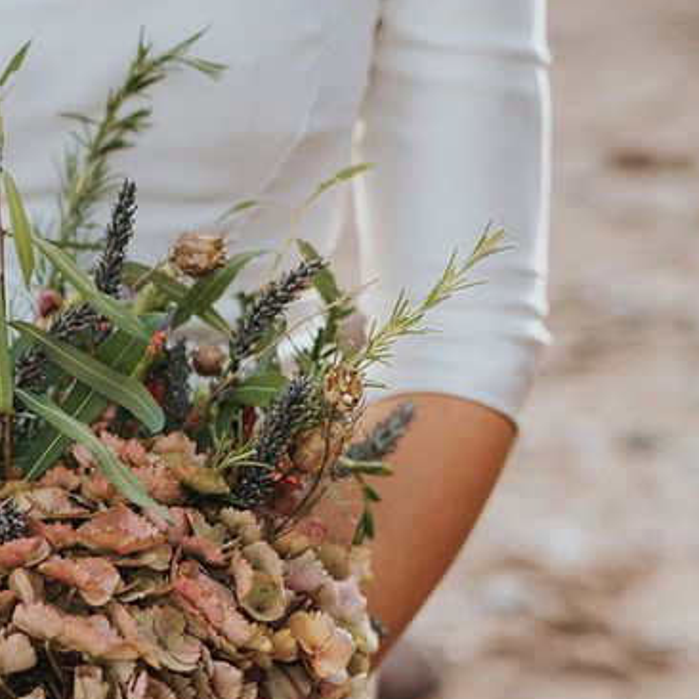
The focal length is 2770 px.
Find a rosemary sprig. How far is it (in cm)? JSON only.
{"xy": [115, 132], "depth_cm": 127.9}
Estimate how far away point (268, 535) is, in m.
1.132
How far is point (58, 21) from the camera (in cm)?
127.2
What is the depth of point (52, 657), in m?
1.069
